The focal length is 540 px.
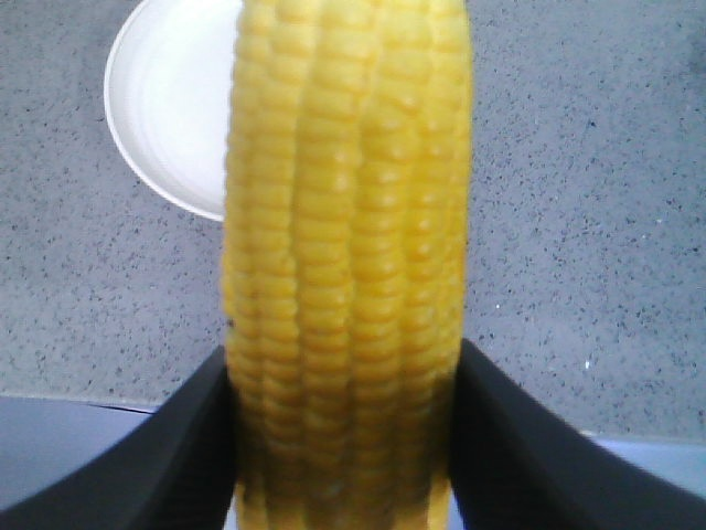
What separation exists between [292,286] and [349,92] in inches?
1.26

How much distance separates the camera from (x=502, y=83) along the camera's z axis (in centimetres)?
36.7

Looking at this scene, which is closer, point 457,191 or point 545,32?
point 457,191

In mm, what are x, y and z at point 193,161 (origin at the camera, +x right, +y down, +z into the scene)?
(-90, -50, 336)

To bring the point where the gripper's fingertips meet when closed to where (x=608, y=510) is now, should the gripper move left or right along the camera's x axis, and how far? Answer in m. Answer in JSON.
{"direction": "right", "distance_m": 0.029}

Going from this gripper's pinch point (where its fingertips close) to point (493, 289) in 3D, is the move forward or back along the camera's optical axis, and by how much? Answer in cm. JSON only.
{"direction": "forward", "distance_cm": 19.6}

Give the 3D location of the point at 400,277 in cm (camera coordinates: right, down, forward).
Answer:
(1.0, 0.6, 8.9)

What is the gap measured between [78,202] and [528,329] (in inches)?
10.88

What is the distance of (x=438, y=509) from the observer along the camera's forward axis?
91 millimetres

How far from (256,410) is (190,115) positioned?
0.29 m

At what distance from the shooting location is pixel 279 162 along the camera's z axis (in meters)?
0.09

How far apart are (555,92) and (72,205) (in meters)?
0.32

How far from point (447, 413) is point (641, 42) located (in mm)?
388

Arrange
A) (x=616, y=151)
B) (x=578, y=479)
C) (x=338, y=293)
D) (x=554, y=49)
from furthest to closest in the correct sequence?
(x=554, y=49) → (x=616, y=151) → (x=338, y=293) → (x=578, y=479)

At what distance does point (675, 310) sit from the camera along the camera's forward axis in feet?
1.03

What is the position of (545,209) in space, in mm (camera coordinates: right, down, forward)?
(126, -20, 335)

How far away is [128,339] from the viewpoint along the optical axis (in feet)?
1.00

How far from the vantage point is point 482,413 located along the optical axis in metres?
0.09

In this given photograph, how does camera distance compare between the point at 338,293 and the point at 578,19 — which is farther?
the point at 578,19

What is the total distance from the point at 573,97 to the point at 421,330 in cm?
32.5

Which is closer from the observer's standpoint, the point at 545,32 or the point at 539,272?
the point at 539,272

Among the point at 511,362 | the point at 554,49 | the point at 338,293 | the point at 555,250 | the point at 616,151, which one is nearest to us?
the point at 338,293

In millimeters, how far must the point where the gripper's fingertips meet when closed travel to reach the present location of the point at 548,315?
225

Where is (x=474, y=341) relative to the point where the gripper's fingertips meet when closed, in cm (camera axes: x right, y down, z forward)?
(7.5, 2.6, 18.5)

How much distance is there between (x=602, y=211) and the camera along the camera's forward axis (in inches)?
13.17

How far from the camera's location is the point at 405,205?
8.7cm

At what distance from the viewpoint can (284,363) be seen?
92mm
